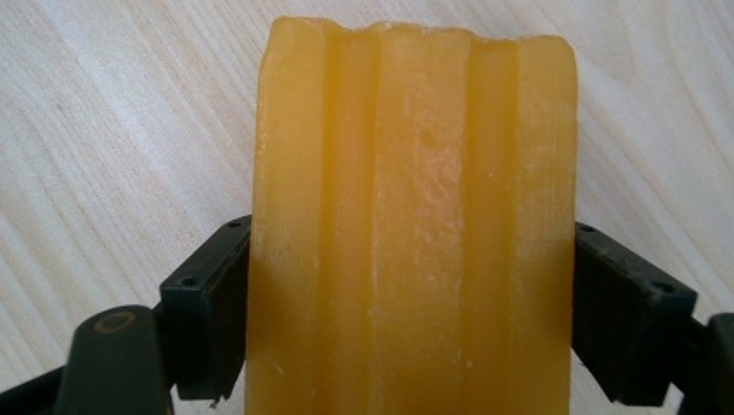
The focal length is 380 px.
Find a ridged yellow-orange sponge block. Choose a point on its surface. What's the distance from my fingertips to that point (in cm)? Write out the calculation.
Where the fingertips would meet: pixel (396, 229), depth ≈ 11.2 cm
Ridged yellow-orange sponge block: pixel (411, 256), depth ≈ 7.3 cm
Forward = object depth − fingertip depth = 7.3 − 11.2 = -3.9 cm
Right of the fingertips ≈ 0.0 cm
Down from the fingertips ≈ 0.3 cm
Straight-line distance = √(forward² + right² + down²) = √((-3.9)² + 0.0² + 0.3²) = 3.9 cm
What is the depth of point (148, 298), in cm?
10.6
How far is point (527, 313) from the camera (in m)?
0.074
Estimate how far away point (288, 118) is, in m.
0.074
